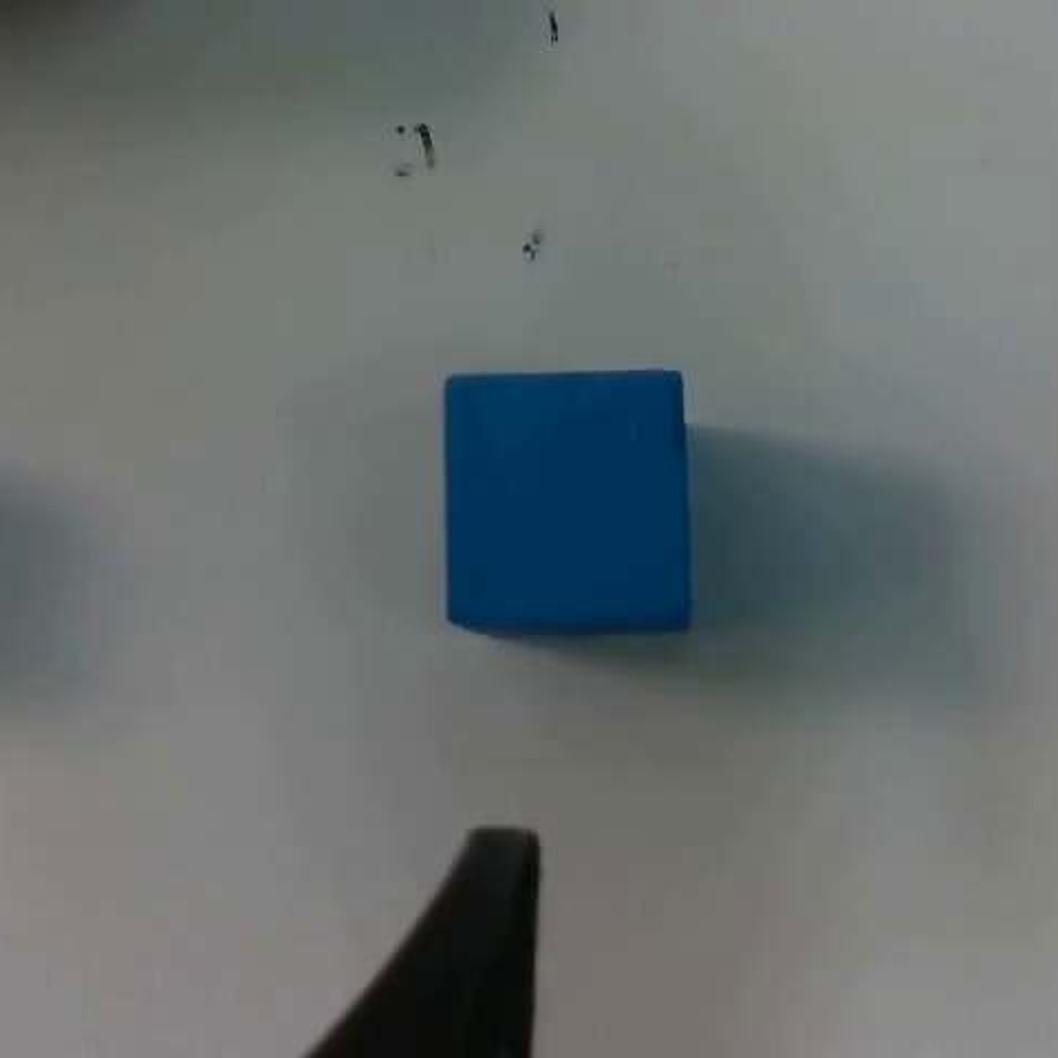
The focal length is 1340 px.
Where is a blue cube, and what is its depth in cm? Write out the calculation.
Location: (565, 463)
Opposite edges: (448, 506), (686, 500)
Span in the image = sqrt((686 - 448)^2 + (506 - 500)^2) = 238 px
True span: about 4.7 cm
Depth = focal length * true span / span in the image = 1340 * 4.7 / 238 = 26.5 cm
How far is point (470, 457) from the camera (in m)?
0.267
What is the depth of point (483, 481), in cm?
26.6
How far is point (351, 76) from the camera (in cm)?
33.6
